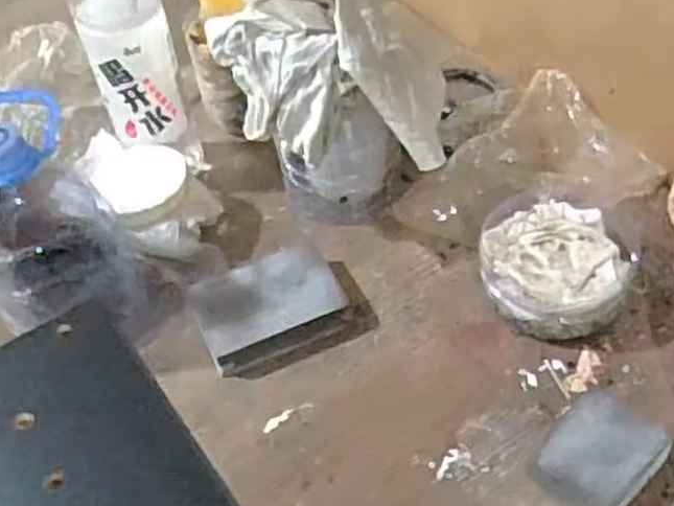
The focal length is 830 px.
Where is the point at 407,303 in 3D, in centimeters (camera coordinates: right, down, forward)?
(5.0, 3.7, 59.6)

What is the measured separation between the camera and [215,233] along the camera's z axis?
0.65m

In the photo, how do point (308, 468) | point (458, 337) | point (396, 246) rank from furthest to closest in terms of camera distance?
point (396, 246) → point (458, 337) → point (308, 468)

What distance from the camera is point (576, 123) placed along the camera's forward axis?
2.209ft

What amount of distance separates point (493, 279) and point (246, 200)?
22.4cm

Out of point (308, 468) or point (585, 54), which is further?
point (585, 54)

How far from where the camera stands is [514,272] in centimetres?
56.0

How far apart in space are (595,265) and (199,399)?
27.9cm

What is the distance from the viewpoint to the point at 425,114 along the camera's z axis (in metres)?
0.58

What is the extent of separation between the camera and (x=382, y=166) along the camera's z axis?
2.194ft

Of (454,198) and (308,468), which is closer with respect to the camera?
(308,468)

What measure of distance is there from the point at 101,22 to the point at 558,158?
36.3cm

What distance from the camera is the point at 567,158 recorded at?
667 millimetres

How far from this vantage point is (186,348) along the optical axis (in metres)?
0.58

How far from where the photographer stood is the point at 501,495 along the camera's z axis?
49.3cm

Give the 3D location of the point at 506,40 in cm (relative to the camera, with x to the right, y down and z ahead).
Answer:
(15.1, -19.0, 74.7)

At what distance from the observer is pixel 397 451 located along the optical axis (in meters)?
0.52

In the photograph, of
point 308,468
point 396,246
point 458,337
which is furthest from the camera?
point 396,246

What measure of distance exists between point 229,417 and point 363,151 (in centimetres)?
23.4

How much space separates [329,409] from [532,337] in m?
0.15

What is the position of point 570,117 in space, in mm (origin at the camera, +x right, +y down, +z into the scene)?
(189, -109, 674)

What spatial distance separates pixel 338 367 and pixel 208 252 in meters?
0.13
